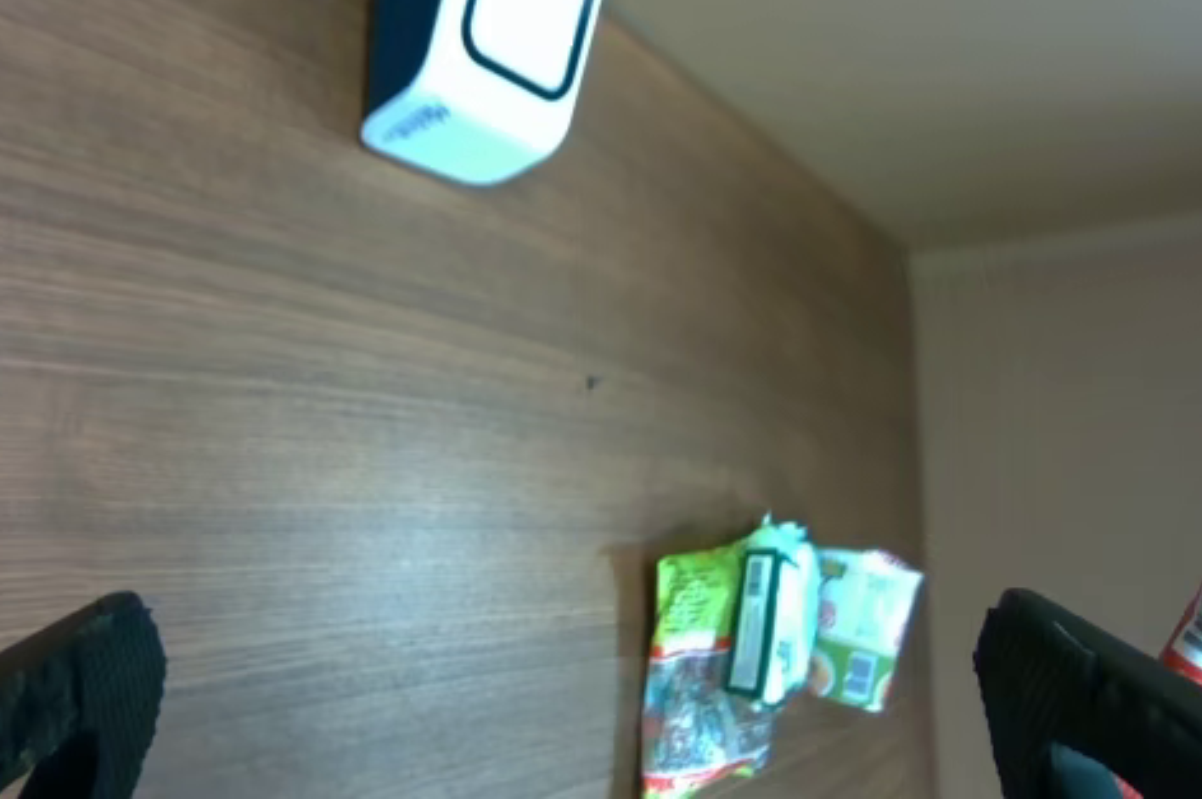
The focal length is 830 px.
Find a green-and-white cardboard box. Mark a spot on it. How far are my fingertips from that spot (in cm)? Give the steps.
Where the fingertips would meet: pixel (566, 636), depth ~ 9.5 cm
Green-and-white cardboard box: pixel (869, 583), depth ~ 61.8 cm
Ahead = object depth - fingertip depth = 61.8 - 9.5 = 52.3 cm
Right of the fingertips ~ 22.3 cm
Down from the fingertips ~ 14.7 cm
Distance = sqrt(ahead**2 + right**2 + down**2) = sqrt(52.3**2 + 22.3**2 + 14.7**2) = 58.7 cm
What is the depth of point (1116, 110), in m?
0.65
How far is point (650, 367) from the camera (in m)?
0.54
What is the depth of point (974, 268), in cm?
95.1
